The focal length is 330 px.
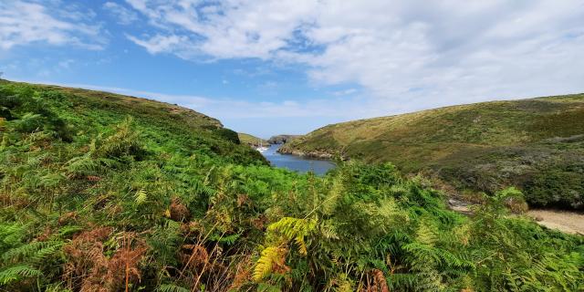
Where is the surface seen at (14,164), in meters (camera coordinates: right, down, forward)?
(-5.14, 0.35, 6.03)

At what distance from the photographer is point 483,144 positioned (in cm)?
6234

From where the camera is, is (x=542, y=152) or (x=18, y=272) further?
(x=542, y=152)

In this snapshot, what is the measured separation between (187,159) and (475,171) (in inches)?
1711

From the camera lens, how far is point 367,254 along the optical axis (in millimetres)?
4078

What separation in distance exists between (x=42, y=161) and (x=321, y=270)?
6359 mm

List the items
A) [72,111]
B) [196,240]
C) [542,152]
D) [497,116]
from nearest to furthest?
[196,240]
[72,111]
[542,152]
[497,116]

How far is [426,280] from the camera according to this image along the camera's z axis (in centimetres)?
373

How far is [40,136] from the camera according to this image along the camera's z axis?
807cm

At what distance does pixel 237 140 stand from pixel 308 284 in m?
37.4

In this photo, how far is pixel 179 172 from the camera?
782 cm

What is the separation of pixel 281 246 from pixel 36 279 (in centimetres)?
259

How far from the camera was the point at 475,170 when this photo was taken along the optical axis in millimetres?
43562

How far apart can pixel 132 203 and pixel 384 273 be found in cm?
364

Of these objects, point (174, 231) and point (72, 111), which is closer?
point (174, 231)

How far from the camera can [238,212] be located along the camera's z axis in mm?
5016

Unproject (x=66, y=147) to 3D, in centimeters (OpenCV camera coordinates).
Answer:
(-535, 3, 773)

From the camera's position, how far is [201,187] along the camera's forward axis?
5.63 meters

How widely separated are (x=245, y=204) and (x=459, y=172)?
149 ft

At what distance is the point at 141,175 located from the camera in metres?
6.62

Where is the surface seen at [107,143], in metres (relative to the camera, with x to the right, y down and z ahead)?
(-4.70, -0.06, 8.30)

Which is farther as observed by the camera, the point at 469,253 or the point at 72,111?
the point at 72,111

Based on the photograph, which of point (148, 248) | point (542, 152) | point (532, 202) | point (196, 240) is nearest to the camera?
point (148, 248)
